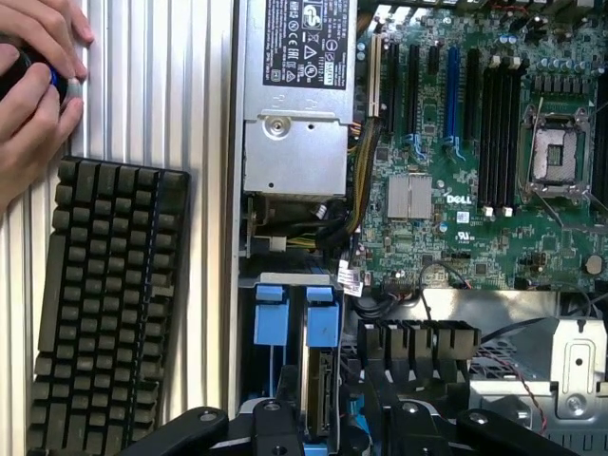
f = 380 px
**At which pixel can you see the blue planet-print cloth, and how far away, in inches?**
I can't answer that: there isn't a blue planet-print cloth in the photo.

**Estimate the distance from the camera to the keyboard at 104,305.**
14.2 inches.

